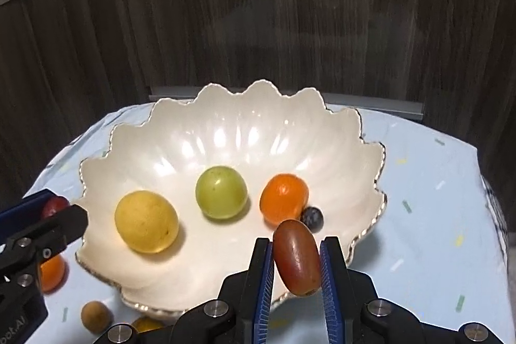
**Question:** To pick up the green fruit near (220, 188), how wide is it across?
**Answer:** 4.6 centimeters

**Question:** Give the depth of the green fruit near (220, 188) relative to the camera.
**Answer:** 27.1 centimeters

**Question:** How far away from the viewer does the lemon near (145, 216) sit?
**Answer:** 23.3 centimeters

